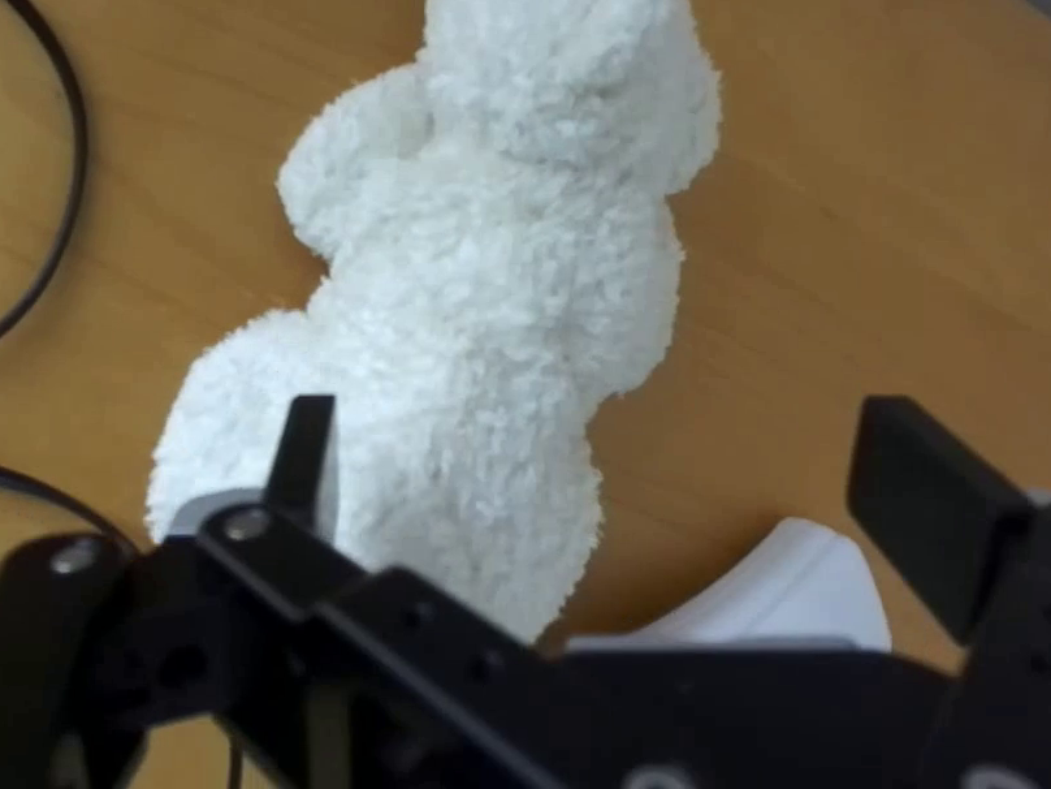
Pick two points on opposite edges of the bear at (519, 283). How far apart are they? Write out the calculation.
Physical span ~ 9.9 cm
Edge pixels: (280, 196), (671, 339)
Span in the image = sqrt((671 - 280)**2 + (339 - 196)**2) = 416 px
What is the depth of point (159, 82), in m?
0.23
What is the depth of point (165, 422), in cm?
23.6
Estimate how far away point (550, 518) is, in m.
0.19
